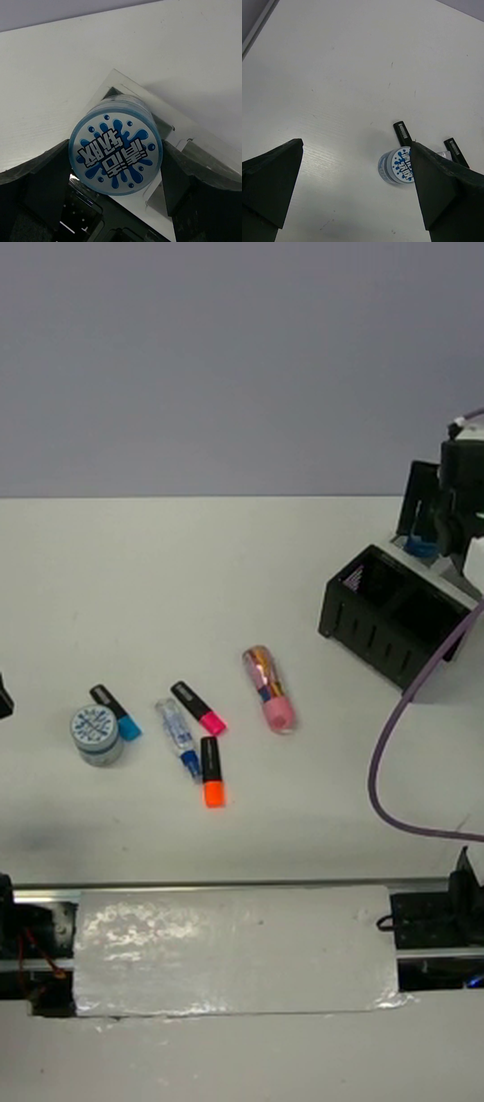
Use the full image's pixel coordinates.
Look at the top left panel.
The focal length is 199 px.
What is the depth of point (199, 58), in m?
0.328
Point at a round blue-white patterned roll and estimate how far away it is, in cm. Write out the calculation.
Location: (115, 150)
Edge pixels: (71, 165), (157, 131)
Size in the image = √((157 − 71)² + (165 − 131)²) = 92 px
Actual size ≈ 6.2 cm
Distance = focal length × actual size ÷ size in the image = 199 × 6.2 ÷ 92 = 13.4 cm
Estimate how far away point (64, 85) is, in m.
0.337
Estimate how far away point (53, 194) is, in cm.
10.6
